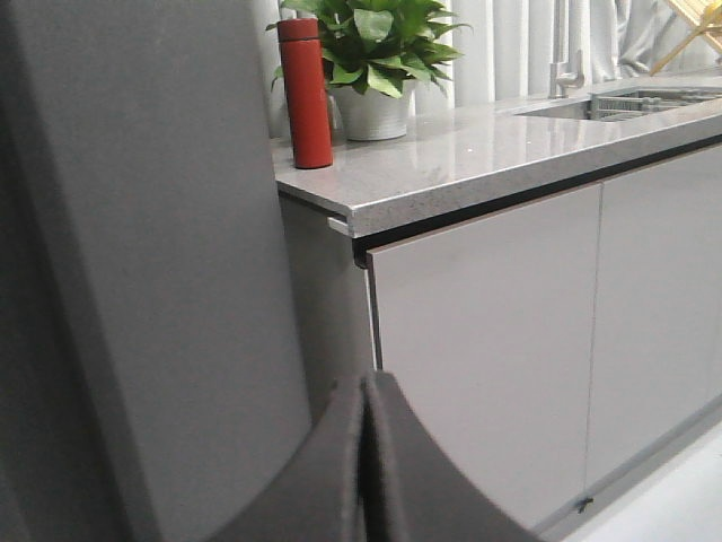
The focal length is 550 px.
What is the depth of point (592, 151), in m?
0.902
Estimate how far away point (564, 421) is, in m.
1.169
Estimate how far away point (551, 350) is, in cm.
108.1
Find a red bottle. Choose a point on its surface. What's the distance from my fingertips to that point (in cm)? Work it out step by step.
Where the fingertips would meet: pixel (368, 409), depth ≈ 11.7 cm
Red bottle: pixel (306, 92), depth ≈ 90.8 cm
Ahead = object depth - fingertip depth = 90.8 - 11.7 = 79.1 cm
Right of the fingertips ≈ -9.8 cm
Down from the fingertips ≈ -30.6 cm
Straight-line distance = √(ahead² + right² + down²) = √(79.1² + (-9.8)² + (-30.6)²) = 85.4 cm
